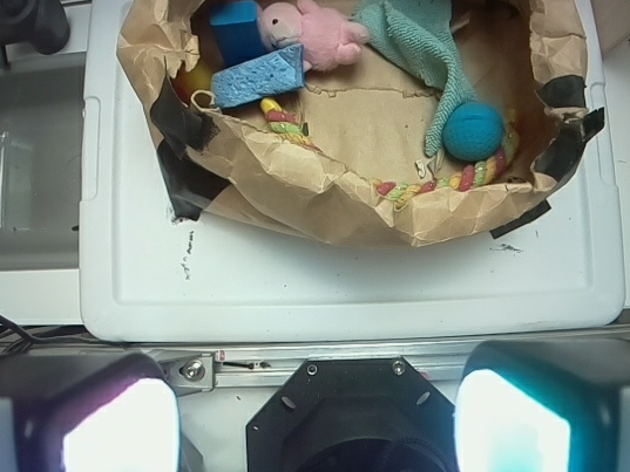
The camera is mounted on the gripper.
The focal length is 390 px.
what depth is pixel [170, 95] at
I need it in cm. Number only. 19.7
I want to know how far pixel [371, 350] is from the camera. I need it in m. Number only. 0.310
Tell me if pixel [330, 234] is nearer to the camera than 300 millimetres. Yep
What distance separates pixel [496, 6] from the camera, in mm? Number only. 292
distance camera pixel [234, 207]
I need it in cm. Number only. 26.6
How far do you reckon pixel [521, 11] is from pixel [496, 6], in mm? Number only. 47
